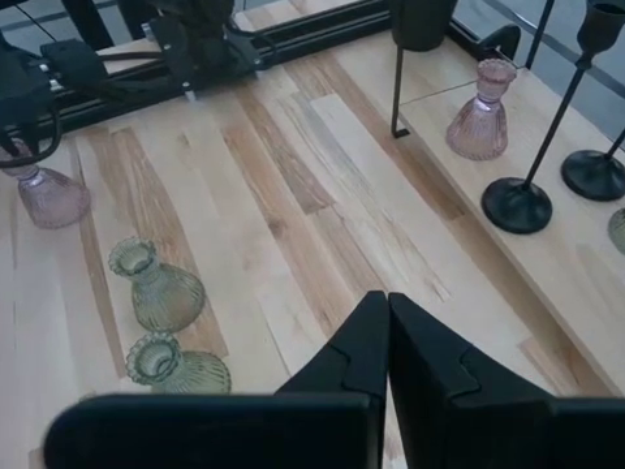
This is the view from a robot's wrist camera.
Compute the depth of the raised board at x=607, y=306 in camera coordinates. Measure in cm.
34.7
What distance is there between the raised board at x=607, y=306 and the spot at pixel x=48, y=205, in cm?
59.0
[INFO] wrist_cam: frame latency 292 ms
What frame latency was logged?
292 ms
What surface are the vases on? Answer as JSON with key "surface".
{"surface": "light wooden tabletop"}
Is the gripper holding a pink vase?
No, it isn't.
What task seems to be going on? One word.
Arranging
